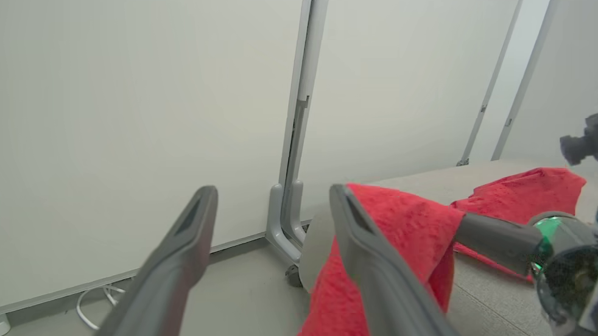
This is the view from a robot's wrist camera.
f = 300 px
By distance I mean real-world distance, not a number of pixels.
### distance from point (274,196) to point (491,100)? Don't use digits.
One hundred twenty-two centimetres

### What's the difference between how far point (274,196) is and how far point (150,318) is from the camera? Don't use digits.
Eighty-three centimetres

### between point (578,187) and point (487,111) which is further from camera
Point (487,111)

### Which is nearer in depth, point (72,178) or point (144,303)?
Point (144,303)

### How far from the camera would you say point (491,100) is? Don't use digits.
One hundred forty-six centimetres

